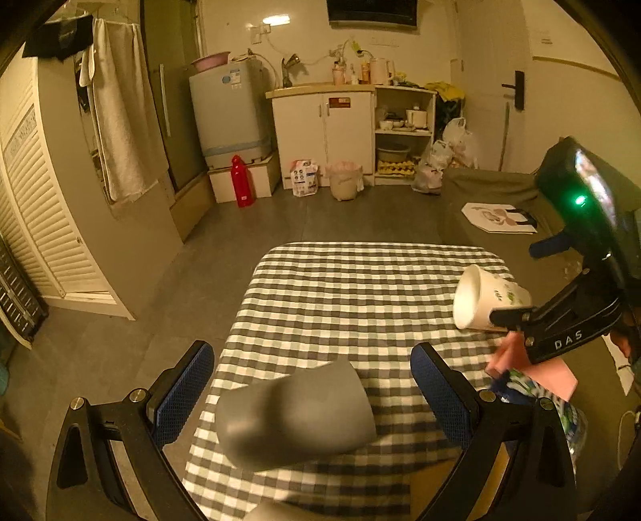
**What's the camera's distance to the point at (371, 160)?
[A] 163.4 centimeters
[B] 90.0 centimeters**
A

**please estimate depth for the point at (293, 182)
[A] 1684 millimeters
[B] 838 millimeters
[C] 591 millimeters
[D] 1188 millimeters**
A

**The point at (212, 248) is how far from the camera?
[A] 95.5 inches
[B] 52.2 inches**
B

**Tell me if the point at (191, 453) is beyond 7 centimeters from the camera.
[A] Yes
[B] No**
A

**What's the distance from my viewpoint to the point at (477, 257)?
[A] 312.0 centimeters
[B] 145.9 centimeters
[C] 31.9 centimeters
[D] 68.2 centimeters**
C

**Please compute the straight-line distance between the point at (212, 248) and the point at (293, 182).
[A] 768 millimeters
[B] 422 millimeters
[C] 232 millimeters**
A

